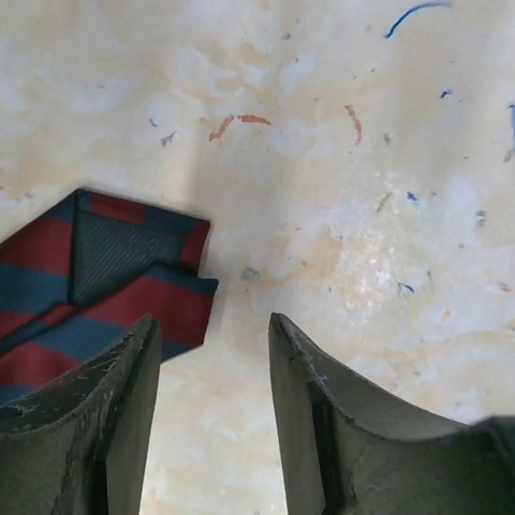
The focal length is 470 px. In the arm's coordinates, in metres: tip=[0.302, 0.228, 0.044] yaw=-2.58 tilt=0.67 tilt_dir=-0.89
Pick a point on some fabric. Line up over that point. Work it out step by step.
Fabric: at (0, 332)
Going straight down, the gripper lands at: (223, 296)
Gap right in the picture ≈ -0.091 m
Gap up in the picture ≈ -0.017 m
Picture right, in the arm's axes = (cos(yaw), sin(yaw)) = (cos(-2.58), sin(-2.58)) = (-0.846, -0.533)
Picture up, in the arm's axes = (-sin(yaw), cos(yaw)) = (0.533, -0.846)
Move = gap right · picture right + gap up · picture up = -0.091 · (-0.846, -0.533) + (-0.017) · (0.533, -0.846) = (0.068, 0.063) m
Goal = tip + move = (0.302, 0.228) + (0.068, 0.063) = (0.370, 0.291) m
Length of the move = √(0.068² + 0.063²) = 0.093 m
Lined up already (within 0.02 m)? 0.093 ≥ 0.02, so no
